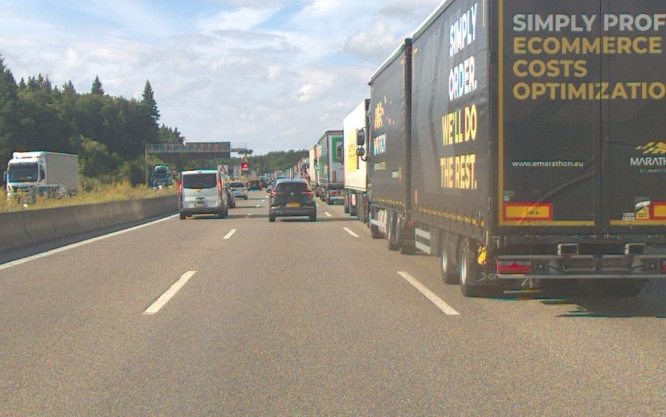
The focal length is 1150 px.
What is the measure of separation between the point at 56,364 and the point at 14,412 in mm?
2017

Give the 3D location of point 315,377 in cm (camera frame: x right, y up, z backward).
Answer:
(-14, -127, -917)

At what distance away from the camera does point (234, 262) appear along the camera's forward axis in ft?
71.4

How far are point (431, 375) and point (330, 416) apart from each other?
1967 mm

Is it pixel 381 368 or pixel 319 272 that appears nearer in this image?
pixel 381 368

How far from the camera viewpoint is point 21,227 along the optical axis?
1124 inches

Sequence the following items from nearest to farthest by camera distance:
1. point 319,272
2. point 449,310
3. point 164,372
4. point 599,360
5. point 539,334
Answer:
point 164,372, point 599,360, point 539,334, point 449,310, point 319,272

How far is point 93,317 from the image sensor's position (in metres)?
13.2

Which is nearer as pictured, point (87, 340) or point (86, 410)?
point (86, 410)

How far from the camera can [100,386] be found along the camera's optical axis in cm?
868

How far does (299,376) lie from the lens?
9212mm

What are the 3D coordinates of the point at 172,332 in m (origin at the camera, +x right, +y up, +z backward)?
(-1.65, -1.22, -11.85)

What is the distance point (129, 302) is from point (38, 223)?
654 inches

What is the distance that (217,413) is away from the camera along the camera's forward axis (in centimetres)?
776

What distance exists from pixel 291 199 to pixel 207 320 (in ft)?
96.3

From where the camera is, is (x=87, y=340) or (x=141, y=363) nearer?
(x=141, y=363)

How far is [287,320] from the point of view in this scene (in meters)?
12.6

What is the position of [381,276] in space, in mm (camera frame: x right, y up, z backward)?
(781, -1024, -18434)

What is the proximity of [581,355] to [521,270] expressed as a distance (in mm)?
3030

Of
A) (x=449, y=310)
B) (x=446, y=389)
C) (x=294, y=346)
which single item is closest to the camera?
(x=446, y=389)

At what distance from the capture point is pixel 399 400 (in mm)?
8186

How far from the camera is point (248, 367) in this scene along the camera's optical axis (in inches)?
374

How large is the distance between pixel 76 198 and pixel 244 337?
3277 cm
